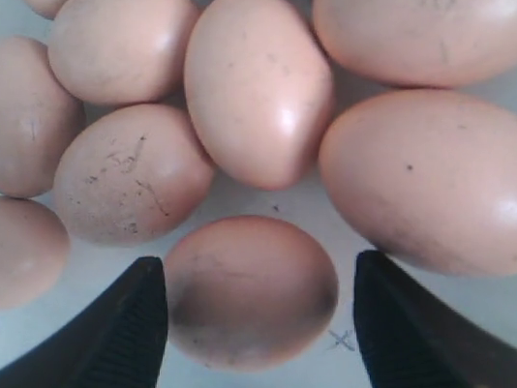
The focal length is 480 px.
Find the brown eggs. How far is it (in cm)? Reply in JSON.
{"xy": [249, 296], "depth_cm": 11.2}
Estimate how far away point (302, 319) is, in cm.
11.3
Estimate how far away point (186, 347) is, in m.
0.118
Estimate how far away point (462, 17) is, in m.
0.098
